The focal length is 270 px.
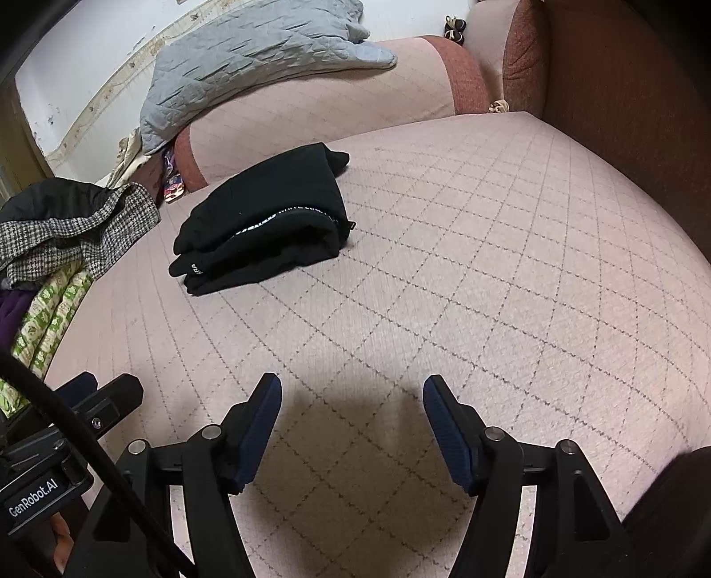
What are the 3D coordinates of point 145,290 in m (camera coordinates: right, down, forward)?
(-0.301, -0.023, 0.315)

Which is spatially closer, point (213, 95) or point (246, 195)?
point (246, 195)

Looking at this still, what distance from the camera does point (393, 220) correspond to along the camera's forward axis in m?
0.25

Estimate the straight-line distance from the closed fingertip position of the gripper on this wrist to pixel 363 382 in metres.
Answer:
0.03

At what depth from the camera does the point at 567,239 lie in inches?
6.91

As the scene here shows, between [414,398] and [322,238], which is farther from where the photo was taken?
[322,238]

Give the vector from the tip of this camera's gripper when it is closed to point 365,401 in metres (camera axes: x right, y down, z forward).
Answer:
(0.007, 0.018, 0.019)

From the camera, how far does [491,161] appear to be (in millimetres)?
284

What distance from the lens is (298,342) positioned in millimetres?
189

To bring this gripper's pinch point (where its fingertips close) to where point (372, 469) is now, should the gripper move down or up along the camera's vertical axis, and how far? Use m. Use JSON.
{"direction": "down", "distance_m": 0.048}

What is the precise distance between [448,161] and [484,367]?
0.922 feet

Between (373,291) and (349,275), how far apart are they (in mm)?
29

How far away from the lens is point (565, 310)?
0.14 metres

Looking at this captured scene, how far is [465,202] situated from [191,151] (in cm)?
65.7

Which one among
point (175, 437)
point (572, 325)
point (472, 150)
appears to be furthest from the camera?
point (472, 150)

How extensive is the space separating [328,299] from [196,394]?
0.13 metres

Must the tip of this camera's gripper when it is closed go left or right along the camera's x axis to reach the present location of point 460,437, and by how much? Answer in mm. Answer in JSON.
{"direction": "right", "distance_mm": 33}

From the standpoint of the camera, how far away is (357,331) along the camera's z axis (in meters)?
0.18

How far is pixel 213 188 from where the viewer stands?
52.2 centimetres

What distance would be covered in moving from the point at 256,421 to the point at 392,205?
246mm

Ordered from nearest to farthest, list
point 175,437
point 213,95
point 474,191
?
1. point 175,437
2. point 474,191
3. point 213,95

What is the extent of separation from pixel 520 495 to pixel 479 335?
0.379ft

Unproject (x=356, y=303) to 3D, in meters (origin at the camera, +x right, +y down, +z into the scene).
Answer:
(0.004, -0.002, 0.199)

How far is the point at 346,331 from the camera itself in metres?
0.18

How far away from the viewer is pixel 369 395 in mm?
151

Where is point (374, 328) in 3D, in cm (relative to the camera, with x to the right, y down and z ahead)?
(1.6, 1.5, 18.0)

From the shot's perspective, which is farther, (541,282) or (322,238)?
(322,238)
